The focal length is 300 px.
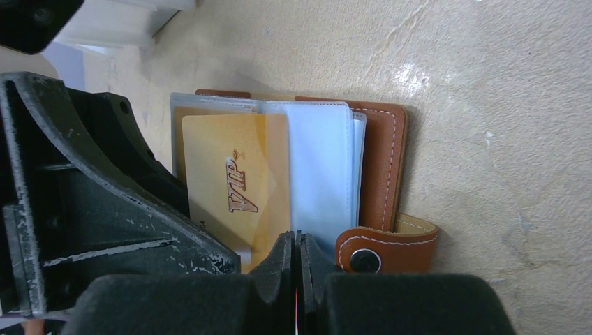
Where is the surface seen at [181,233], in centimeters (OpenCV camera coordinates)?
(-5.2, 2.7, 13.0)

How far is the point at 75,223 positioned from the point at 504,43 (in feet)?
0.57

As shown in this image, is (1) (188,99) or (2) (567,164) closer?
(2) (567,164)

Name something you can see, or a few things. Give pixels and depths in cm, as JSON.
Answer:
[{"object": "gold card", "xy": [234, 181], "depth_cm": 13.2}, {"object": "open holder", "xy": [382, 167], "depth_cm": 11.4}]

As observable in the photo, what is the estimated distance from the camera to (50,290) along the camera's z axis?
0.397 ft

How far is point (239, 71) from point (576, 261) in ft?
0.58

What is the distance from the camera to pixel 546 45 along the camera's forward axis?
80 mm

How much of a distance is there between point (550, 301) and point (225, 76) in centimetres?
19.3

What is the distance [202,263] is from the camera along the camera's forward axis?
132mm

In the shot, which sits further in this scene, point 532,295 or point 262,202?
point 262,202

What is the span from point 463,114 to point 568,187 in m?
0.03

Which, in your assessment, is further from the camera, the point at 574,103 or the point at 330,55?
the point at 330,55

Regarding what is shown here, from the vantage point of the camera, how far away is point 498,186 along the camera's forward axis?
0.304 feet

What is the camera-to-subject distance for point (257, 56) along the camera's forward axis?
0.17 meters

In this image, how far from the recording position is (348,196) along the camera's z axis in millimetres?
122

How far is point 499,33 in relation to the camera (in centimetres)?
8.8

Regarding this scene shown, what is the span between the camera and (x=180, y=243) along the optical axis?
0.429 feet

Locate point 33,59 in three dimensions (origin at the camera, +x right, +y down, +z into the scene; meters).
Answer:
(-0.136, -0.057, 0.152)
